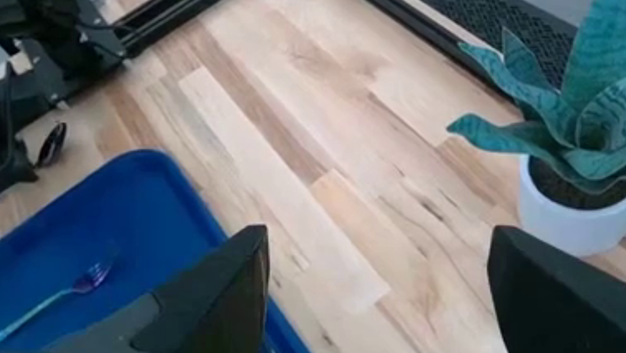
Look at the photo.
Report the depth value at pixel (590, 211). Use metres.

The camera is 0.414 metres from pixel (590, 211).

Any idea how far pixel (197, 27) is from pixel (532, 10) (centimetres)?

It comes to 63.7 centimetres.

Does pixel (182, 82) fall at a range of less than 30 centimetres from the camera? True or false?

False

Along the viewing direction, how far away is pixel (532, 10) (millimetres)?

It's 1014 millimetres away.

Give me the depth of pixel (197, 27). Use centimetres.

That's 80.6 centimetres.

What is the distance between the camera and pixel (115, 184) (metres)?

0.663 metres or so.

